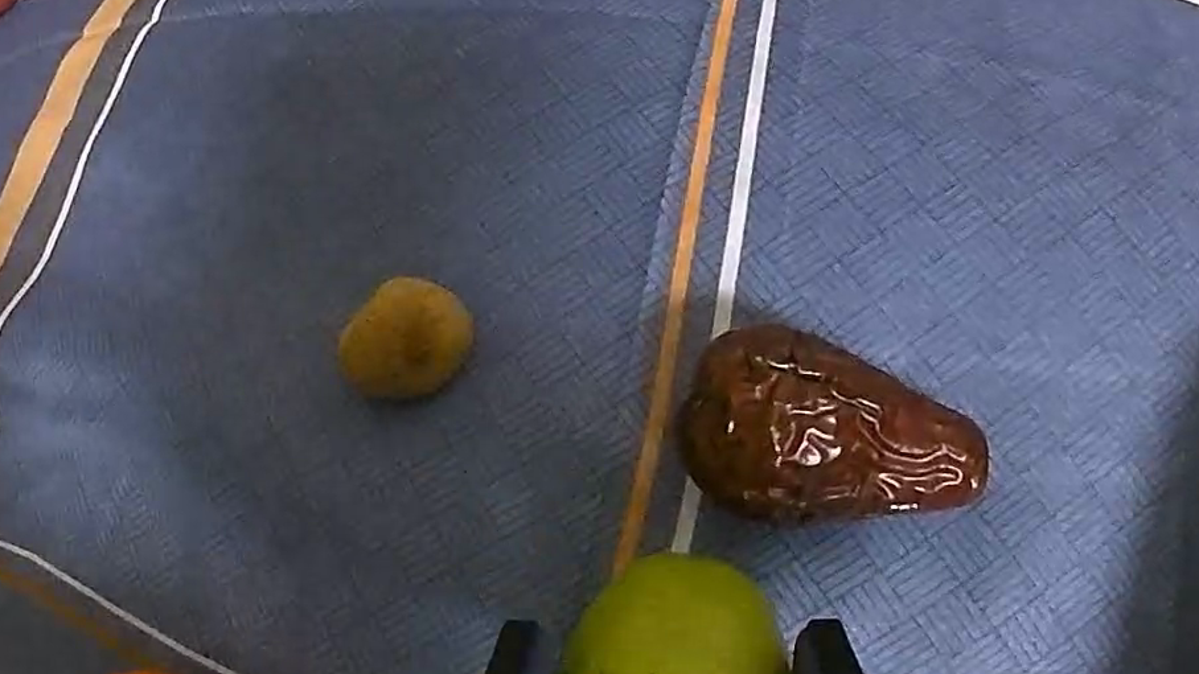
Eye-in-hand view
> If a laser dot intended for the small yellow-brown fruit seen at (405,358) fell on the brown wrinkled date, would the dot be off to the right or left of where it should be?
Right
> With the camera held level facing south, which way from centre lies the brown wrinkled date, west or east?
West
